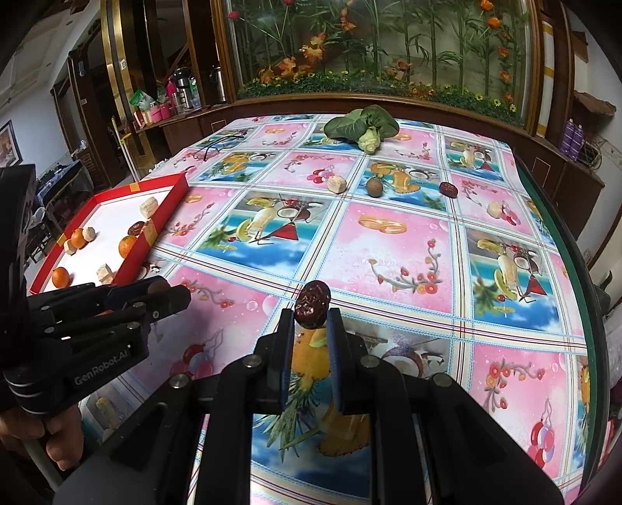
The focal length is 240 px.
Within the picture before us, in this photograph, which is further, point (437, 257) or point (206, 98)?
point (206, 98)

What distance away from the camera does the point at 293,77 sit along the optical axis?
3.496 ft

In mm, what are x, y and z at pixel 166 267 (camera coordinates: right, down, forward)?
(-159, 12, 235)

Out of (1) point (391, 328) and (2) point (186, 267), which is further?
(2) point (186, 267)

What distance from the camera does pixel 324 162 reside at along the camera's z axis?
37.2 cm

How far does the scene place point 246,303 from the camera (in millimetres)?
195

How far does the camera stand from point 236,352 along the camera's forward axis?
164mm

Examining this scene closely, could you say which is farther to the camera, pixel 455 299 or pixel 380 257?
pixel 380 257

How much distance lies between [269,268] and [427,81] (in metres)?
1.278

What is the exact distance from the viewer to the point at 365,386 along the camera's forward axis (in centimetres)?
6.6

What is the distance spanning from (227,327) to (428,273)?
181mm

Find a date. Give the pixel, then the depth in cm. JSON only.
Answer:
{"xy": [313, 304], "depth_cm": 11.8}

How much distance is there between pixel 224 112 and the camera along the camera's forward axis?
126.4cm

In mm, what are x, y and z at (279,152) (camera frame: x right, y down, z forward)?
(-54, -197, 425)

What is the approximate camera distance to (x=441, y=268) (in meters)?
0.201

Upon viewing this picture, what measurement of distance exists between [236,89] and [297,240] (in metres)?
1.483

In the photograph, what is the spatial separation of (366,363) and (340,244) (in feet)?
0.558

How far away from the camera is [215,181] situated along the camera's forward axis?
364 millimetres
